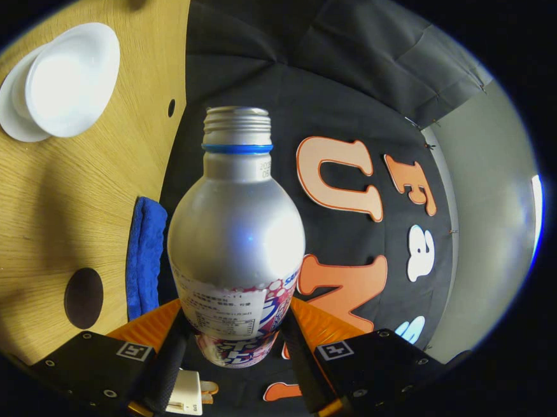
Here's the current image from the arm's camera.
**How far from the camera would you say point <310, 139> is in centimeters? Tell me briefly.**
The distance between the lens and point <310, 139> is 56.2 centimetres.

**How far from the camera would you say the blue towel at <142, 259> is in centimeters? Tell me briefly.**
The distance between the lens and the blue towel at <142, 259> is 30.0 centimetres.

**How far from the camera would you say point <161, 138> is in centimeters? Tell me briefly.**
The distance between the lens and point <161, 138> is 38.1 centimetres.

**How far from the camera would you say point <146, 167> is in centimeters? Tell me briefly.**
The distance between the lens and point <146, 167> is 33.1 centimetres.

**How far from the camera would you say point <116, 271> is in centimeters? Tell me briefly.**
The distance between the lens and point <116, 271> is 23.1 centimetres.

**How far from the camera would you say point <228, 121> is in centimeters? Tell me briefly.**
The distance between the lens and point <228, 121> is 7.0 centimetres.

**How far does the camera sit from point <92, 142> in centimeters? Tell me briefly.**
The camera sees point <92, 142> at a depth of 14.4 centimetres.

